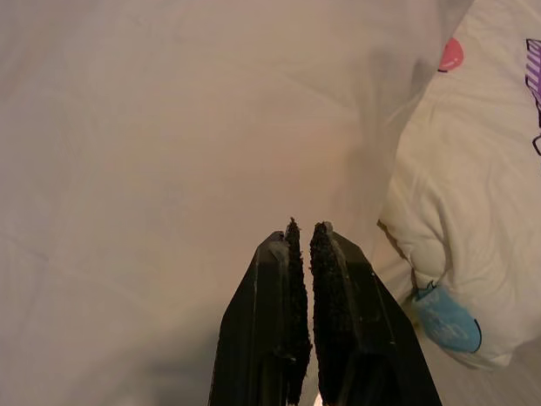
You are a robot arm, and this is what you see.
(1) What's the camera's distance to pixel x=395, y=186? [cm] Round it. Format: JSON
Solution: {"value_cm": 34}
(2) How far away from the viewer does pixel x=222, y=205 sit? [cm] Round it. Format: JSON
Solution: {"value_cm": 21}
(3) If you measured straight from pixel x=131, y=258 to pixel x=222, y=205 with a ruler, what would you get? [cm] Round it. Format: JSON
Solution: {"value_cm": 6}
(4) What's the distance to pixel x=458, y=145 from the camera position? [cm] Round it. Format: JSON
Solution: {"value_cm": 35}
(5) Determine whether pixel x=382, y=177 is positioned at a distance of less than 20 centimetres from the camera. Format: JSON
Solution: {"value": false}
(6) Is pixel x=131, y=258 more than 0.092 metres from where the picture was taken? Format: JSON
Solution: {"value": true}
